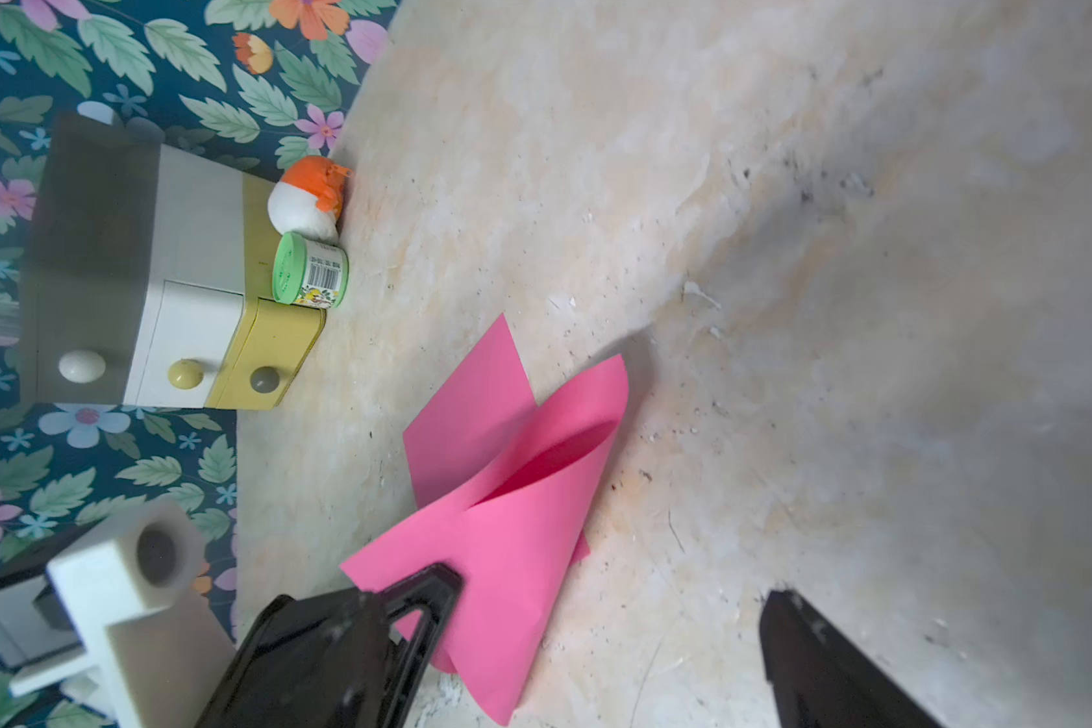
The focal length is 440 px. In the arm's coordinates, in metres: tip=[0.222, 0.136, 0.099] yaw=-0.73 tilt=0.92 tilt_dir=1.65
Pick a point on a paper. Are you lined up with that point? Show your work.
Paper: pixel (502, 526)
Going straight down, the gripper lands at: (743, 537)
Gap right in the picture ~ -0.069 m
Gap up in the picture ~ 0.002 m
Picture right, in the arm's axes = (cos(yaw), sin(yaw)) = (cos(-0.73), sin(-0.73)) = (0.745, -0.667)
Picture up, in the arm's axes = (-sin(yaw), cos(yaw)) = (0.667, 0.745)
Move = gap right * picture right + gap up * picture up = -0.069 * (0.745, -0.667) + 0.002 * (0.667, 0.745) = (-0.050, 0.048) m
New position = tip + move = (0.222, 0.136) + (-0.050, 0.048) = (0.172, 0.184) m
Distance to move = sqrt((-0.050)**2 + 0.048**2) = 0.069 m
Lined up (within 0.02 m)? 0.069 >= 0.02, so no
